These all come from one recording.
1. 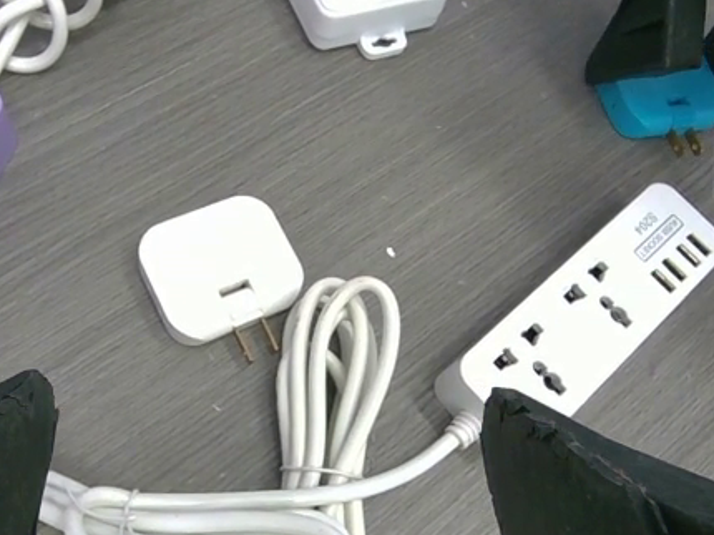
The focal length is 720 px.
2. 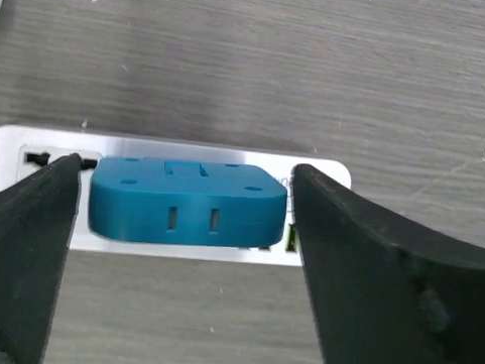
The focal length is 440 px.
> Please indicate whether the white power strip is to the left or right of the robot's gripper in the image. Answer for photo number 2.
left
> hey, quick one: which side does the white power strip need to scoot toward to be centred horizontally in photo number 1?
left
